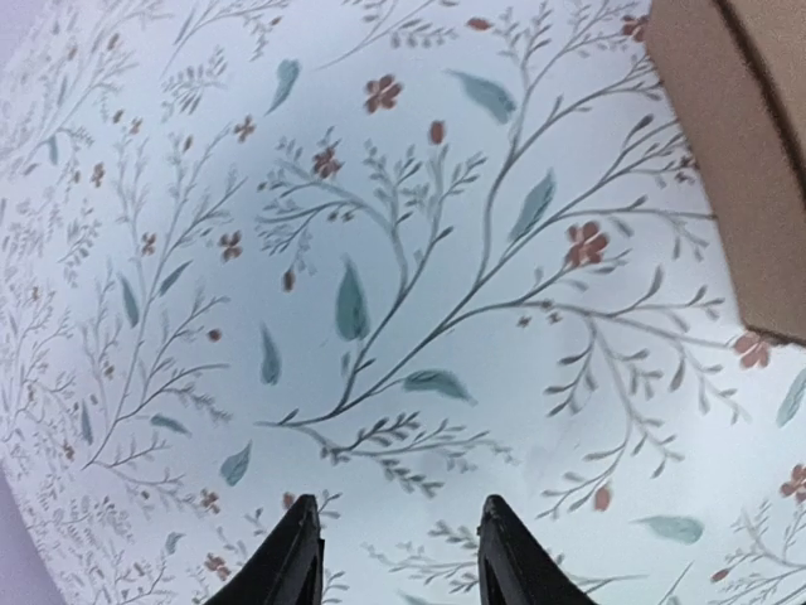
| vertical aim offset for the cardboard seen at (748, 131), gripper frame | Up: 4 in |
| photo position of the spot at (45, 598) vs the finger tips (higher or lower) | Lower |
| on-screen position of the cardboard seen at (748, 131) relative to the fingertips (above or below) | Above |
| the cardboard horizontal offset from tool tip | Right: 3 in |
